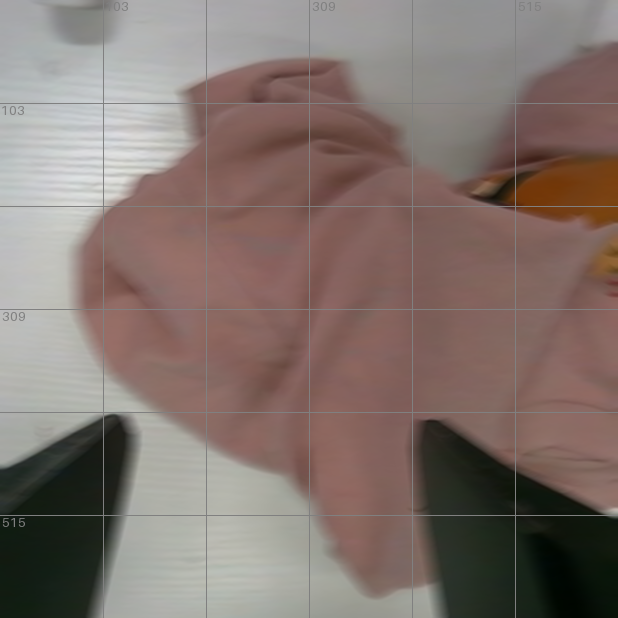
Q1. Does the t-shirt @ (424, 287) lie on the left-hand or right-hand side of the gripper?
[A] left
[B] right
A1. B

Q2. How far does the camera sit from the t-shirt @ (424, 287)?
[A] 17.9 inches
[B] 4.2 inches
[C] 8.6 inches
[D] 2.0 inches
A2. C

